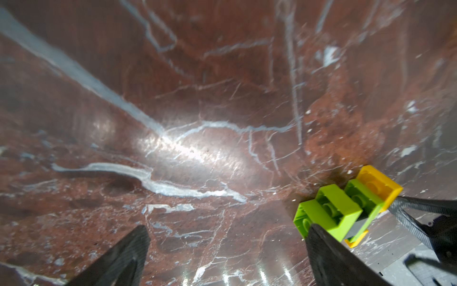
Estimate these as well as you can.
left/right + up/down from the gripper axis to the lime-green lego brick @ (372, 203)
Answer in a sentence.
The gripper should go 13.6 centimeters to the right and 2.8 centimeters down.

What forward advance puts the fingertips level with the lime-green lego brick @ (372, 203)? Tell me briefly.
The lime-green lego brick @ (372, 203) is 5.0 centimeters ahead.

